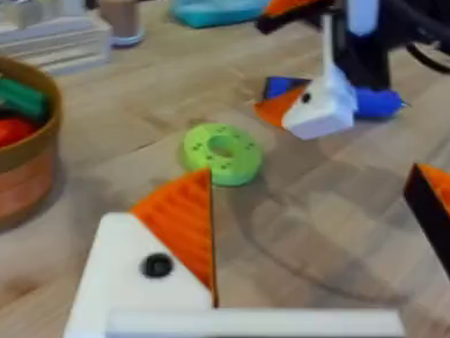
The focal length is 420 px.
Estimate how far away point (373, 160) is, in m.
0.544
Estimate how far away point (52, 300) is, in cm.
31.9
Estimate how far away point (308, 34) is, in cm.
81.0
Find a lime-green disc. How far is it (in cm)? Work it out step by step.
Pixel: (220, 148)
Edge pixels: (185, 136), (257, 171)
Apparent size = √((257 - 185)² + (171 - 136)²) = 80 px
Real size ≈ 8.9 cm
Depth = focal length × real size / apparent size = 420 × 8.9 / 80 = 46.7 cm
